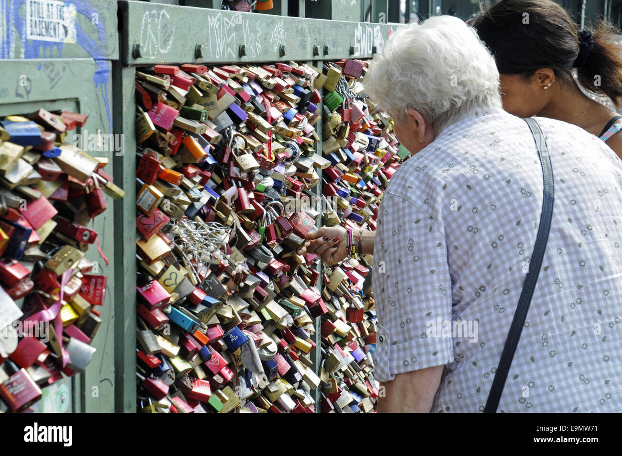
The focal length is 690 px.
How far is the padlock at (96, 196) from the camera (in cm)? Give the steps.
Edges: (92, 175), (102, 212)
Actual size ≈ 9.1 cm
Apparent size = sqrt((102 - 92)^2 + (212 - 175)^2) = 38 px
Depth = focal length * actual size / apparent size = 690 * 9.1 / 38 = 165.2 cm
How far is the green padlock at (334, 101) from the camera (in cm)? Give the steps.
Edges: (327, 92), (340, 106)
Actual size ≈ 9.2 cm
Apparent size = sqrt((340 - 327)^2 + (106 - 92)^2) = 19 px
Depth = focal length * actual size / apparent size = 690 * 9.2 / 19 = 334.1 cm
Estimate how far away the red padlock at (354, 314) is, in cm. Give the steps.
Edges: (345, 314), (363, 314)
Actual size ≈ 10.0 cm
Apparent size = 363 - 345 = 18 px
Depth = focal length * actual size / apparent size = 690 * 10.0 / 18 = 383.3 cm
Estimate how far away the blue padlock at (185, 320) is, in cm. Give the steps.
Edges: (170, 312), (196, 330)
Actual size ≈ 9.9 cm
Apparent size = sqrt((196 - 170)^2 + (330 - 312)^2) = 32 px
Depth = focal length * actual size / apparent size = 690 * 9.9 / 32 = 213.5 cm
